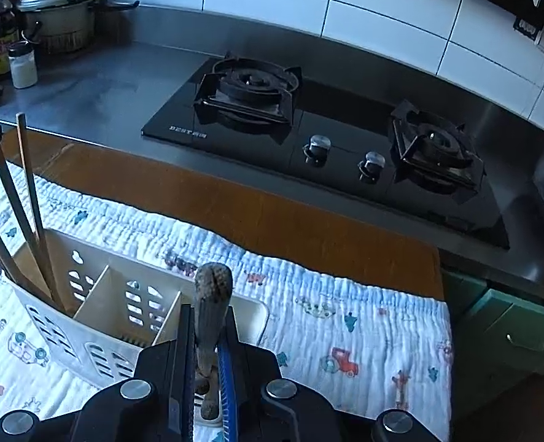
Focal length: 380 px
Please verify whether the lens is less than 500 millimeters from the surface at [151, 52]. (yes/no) No.
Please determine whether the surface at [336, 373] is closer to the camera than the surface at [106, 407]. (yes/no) No.
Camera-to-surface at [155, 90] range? 771 millimeters.
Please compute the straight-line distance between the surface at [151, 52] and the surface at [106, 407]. 1032 millimeters.
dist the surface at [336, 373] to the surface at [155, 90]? 678 millimeters.
